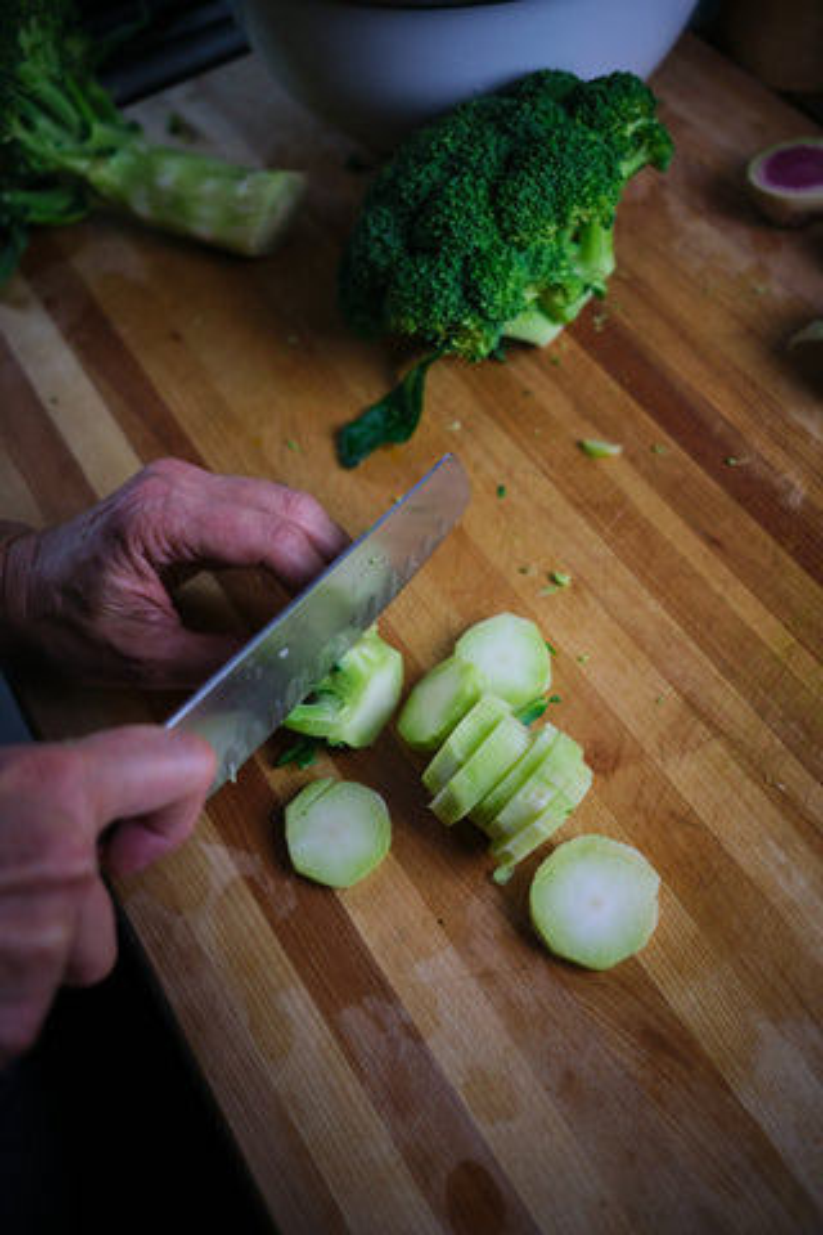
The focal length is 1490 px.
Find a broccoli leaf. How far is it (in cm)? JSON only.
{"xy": [387, 418], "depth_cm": 56.3}
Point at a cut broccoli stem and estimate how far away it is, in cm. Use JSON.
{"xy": [191, 194], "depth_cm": 61.5}
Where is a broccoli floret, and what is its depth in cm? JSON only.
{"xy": [492, 225], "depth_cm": 52.6}
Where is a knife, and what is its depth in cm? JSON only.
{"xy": [322, 623], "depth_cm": 48.1}
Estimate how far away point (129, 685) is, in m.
0.521
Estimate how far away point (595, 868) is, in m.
0.473
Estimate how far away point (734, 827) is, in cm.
48.3
